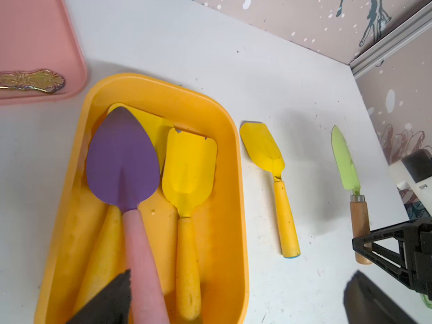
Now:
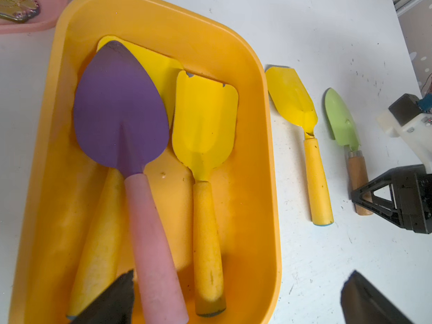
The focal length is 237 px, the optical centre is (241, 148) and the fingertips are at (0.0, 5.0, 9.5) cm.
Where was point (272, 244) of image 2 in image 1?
[241, 267]
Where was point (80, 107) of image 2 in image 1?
[92, 158]
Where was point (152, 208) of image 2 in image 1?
[144, 237]
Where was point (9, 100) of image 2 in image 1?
[35, 152]
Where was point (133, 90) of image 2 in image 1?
[133, 144]
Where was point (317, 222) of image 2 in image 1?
[286, 255]
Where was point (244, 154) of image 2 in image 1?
[221, 194]
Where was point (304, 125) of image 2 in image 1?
[273, 170]
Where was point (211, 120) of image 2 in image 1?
[194, 167]
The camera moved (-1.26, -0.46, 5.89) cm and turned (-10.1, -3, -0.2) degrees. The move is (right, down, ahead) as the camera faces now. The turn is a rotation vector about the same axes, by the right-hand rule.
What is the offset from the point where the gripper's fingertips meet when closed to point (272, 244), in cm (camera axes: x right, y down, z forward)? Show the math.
In image 1: (241, 267)
Lens distortion: small, but non-square pixels can throw off triangulation
Depth ≈ 19.1 cm
Right of the camera ≈ 2.5 cm
Down from the camera ≈ 7.3 cm
From the fingertips = (right, down, depth) − fingertips = (2.5, 7.3, 19.1) − (0.0, 5.0, 9.5) = (2.5, 2.3, 9.6) cm
Between the fingers? no
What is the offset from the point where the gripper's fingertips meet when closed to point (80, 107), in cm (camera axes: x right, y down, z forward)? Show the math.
In image 1: (92, 158)
Lens distortion: small
With the camera's turn undone = (92, 158) rotated by (10.1, 3, 0.2) degrees = (108, 116)
Disparity in x = 108 − 80 = 28 px
Pixels from centre = 108 − 241 = -133 px
Depth = (focal length × move right − pixels from centre × move ahead) / disparity = (237 × (-1.26) − (-133) × 5.89) / 28 = (-298.62 − (-783.37)) / 28 = 484.75 / 28 = 17.3 cm
Right of the camera ≈ -11.7 cm
Down from the camera ≈ -2.8 cm
From the fingertips = (right, down, depth) − fingertips = (-11.7, -2.8, 17.3) − (0.0, 5.0, 9.5) = (-11.7, -7.8, 7.8) cm
Between the fingers? no
